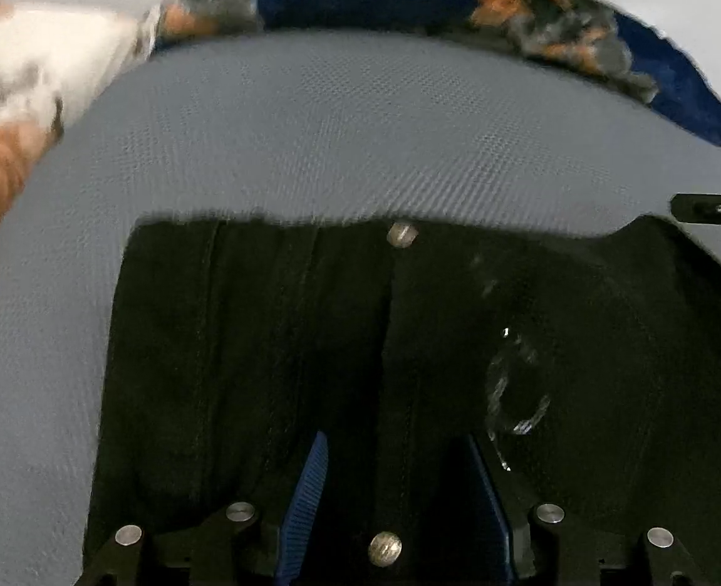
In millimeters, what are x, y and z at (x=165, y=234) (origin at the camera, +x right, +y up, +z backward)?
(-85, 27, -153)

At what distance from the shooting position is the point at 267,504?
0.075 m

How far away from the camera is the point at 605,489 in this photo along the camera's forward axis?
0.336 ft

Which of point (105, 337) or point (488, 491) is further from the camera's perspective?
point (105, 337)

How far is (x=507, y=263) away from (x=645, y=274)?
0.086 metres

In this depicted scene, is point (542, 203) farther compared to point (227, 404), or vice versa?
point (542, 203)

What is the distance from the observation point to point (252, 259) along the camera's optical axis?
0.467 feet

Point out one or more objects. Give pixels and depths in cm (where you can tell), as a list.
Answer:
- metal button (385, 548): 9.0 cm
- grey mesh bedsheet (329, 121)

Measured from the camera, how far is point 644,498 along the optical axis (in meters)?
0.100

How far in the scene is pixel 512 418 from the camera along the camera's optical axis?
4.48 inches

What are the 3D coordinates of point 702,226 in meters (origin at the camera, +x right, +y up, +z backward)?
(0.301, 0.072, -0.241)

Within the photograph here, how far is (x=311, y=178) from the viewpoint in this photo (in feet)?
0.677

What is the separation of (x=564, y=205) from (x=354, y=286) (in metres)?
0.161

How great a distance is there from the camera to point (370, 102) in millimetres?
269

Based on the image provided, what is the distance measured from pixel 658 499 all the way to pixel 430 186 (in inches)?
7.52

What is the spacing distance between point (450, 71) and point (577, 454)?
354mm

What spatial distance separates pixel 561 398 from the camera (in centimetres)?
11.6

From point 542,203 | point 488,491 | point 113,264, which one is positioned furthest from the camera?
point 542,203
